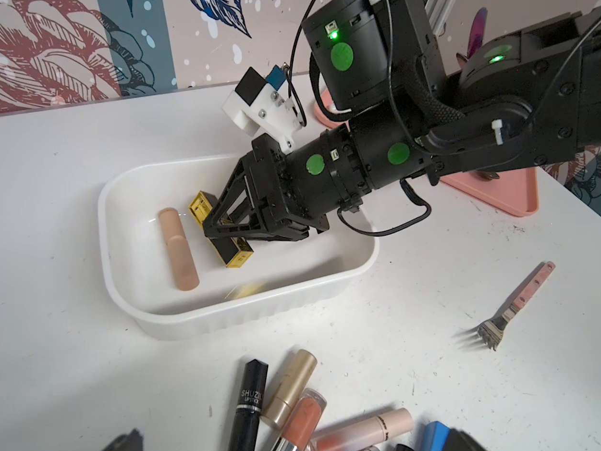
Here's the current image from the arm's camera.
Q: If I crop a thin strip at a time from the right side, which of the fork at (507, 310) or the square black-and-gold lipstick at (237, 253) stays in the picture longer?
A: the square black-and-gold lipstick
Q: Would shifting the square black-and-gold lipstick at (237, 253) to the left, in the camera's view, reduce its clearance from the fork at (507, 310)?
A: no
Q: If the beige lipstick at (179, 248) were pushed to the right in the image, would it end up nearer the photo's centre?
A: yes
